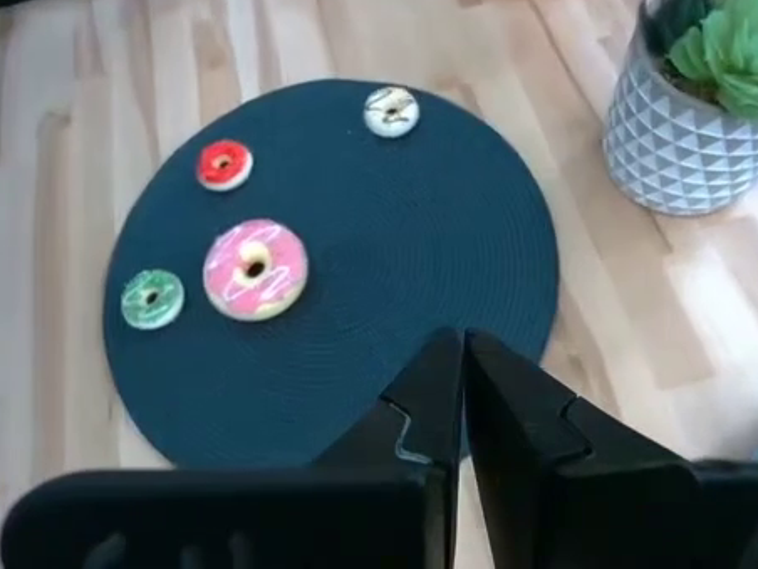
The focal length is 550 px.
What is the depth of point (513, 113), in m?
0.501
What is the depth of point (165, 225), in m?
0.481
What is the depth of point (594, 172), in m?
0.467
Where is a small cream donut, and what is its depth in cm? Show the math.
Pixel: (393, 109)
Opposite edges: (364, 112), (418, 112)
Span in pixels = 418 - 364 = 54 px
Physical span: about 4.9 cm
Depth = focal length * physical span / span in pixels = 550 * 4.9 / 54 = 49.9 cm
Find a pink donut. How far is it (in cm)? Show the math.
Pixel: (255, 261)
Opposite edges: (203, 270), (307, 270)
Span in pixels = 307 - 203 = 104 px
Physical span: about 8.2 cm
Depth = focal length * physical span / span in pixels = 550 * 8.2 / 104 = 43.4 cm
